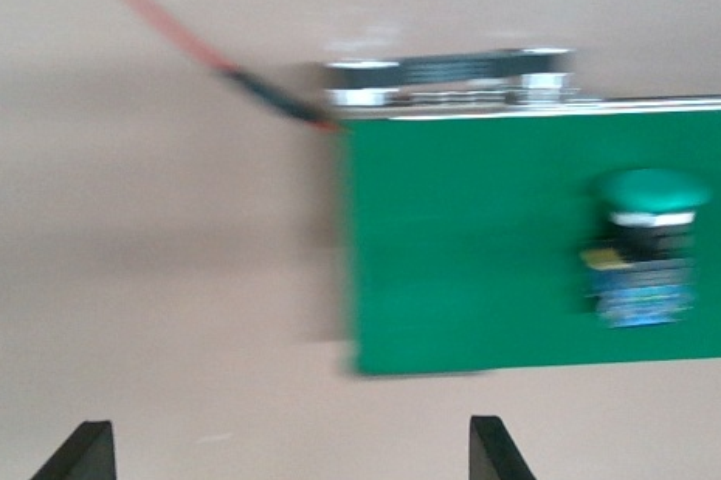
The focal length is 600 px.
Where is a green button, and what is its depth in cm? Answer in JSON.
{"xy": [644, 191], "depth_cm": 30.0}
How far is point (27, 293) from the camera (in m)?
0.396
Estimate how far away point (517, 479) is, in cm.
11.8
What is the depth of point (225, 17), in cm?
33.9
